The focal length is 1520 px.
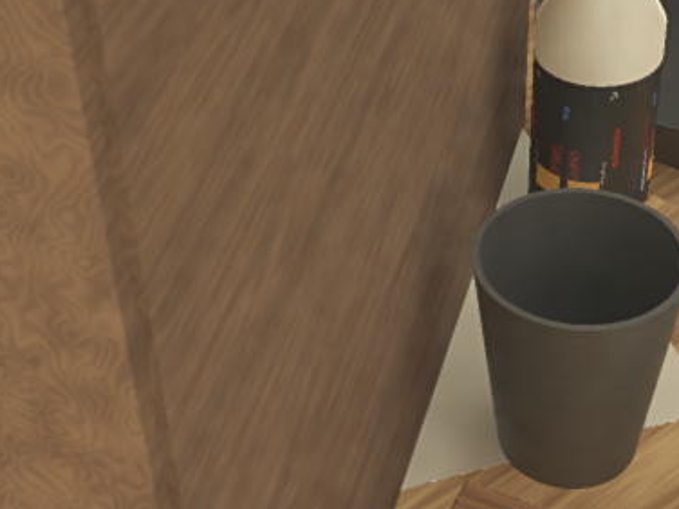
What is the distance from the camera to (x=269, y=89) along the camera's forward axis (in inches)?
16.11

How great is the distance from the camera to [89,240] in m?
0.327

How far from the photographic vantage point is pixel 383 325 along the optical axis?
0.600m

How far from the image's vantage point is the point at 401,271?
61.8 centimetres

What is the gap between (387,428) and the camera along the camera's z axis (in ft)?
2.097

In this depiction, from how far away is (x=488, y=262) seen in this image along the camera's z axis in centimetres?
66.2
